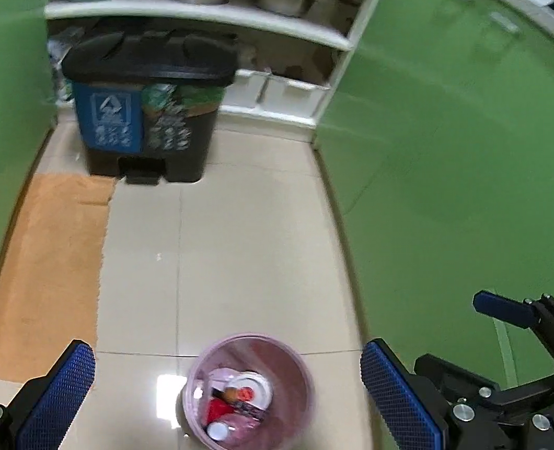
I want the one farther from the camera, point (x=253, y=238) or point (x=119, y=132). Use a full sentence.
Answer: In this photo, of point (x=253, y=238) and point (x=119, y=132), the more distant one is point (x=253, y=238).
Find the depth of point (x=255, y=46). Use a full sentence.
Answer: From where the picture was taken, point (x=255, y=46) is about 1109 millimeters away.
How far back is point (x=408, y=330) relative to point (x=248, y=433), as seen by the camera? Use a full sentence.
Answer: The depth offset of point (x=408, y=330) relative to point (x=248, y=433) is 83 millimeters.
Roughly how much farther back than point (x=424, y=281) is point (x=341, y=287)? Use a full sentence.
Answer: The front-to-back separation from point (x=424, y=281) back to point (x=341, y=287) is 272 millimeters.
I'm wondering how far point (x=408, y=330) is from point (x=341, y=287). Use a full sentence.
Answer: The real-world distance between point (x=341, y=287) and point (x=408, y=330) is approximately 272 millimeters.
